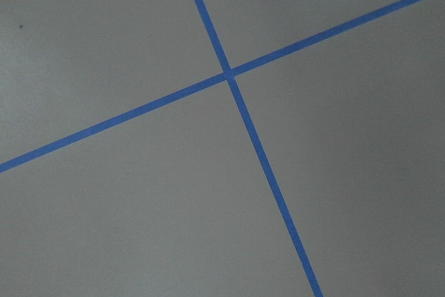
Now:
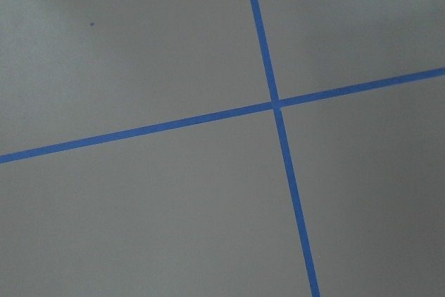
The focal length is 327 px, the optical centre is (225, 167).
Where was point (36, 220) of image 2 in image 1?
[11, 239]
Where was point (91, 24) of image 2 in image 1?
[20, 26]
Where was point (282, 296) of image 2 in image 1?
[270, 265]
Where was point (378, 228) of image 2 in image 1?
[353, 180]
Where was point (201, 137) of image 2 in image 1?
[159, 123]
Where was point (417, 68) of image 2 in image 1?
[366, 9]
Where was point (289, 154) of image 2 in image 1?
[252, 123]
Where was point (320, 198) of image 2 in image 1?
[290, 161]
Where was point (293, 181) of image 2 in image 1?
[261, 150]
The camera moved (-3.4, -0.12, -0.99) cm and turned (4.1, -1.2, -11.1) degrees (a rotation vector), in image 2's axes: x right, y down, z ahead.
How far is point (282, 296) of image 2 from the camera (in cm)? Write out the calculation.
Match in image 1: (270, 265)
Lens distortion: small
Without the rotation = (270, 265) rotated by (-4.1, 1.2, 11.1) degrees = (256, 299)
Disparity in x = 256 - 282 = -26 px
Pixels from centre = 256 - 225 = 31 px
Depth = (focal length * move right - pixels from centre * move ahead) / disparity = (327 * (-3.4) - 31 * (-0.99)) / (-26) = (-1111.8 - (-30.69)) / (-26) = -1081.11 / (-26) = 41.6 cm
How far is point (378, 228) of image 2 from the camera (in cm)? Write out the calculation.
Match in image 1: (353, 180)
Lens distortion: small
Without the rotation = (353, 180) rotated by (-4.1, 1.2, 11.1) degrees = (355, 229)
Disparity in x = 355 - 378 = -23 px
Pixels from centre = 355 - 225 = 130 px
Depth = (focal length * move right - pixels from centre * move ahead) / disparity = (327 * (-3.4) - 130 * (-0.99)) / (-23) = (-1111.8 - (-128.7)) / (-23) = -983.1 / (-23) = 42.7 cm
